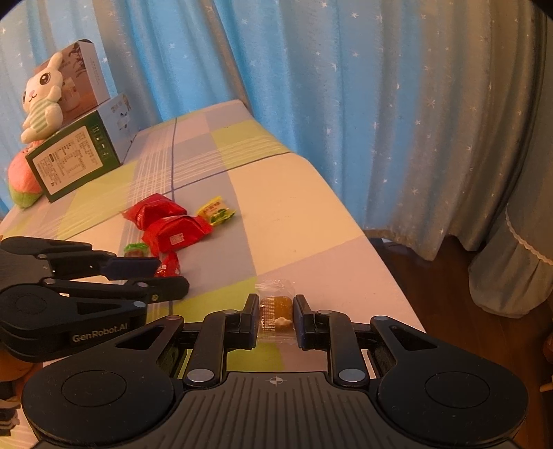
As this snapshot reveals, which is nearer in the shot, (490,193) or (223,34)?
(223,34)

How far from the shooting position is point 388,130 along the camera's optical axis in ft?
2.45

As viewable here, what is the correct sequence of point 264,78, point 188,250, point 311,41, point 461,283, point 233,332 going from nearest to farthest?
point 233,332 → point 188,250 → point 311,41 → point 264,78 → point 461,283

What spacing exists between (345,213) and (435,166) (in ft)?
2.57

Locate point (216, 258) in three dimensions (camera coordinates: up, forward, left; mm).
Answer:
(-17, 226, 52)

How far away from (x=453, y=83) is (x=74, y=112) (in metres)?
1.03

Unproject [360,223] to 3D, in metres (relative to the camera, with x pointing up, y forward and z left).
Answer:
(0.067, 1.066, -0.362)

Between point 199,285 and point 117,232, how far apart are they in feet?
0.52

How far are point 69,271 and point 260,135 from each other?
0.34m

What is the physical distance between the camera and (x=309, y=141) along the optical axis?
2.523ft

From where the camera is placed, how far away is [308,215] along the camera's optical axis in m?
0.24

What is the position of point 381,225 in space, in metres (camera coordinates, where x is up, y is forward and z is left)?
(0.061, 1.073, -0.466)

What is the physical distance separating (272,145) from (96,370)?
0.35m

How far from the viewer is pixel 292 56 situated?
0.58 m

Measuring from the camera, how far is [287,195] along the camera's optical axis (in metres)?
0.27

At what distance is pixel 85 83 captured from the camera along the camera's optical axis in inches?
15.08

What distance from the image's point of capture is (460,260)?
1.02 meters

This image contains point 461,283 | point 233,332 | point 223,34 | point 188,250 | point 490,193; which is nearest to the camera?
point 233,332

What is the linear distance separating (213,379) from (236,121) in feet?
1.61

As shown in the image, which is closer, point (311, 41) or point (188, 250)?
point (188, 250)

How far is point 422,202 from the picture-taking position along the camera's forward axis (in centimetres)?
91.0

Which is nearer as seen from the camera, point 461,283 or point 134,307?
point 134,307

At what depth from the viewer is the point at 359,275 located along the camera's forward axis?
18.9 cm
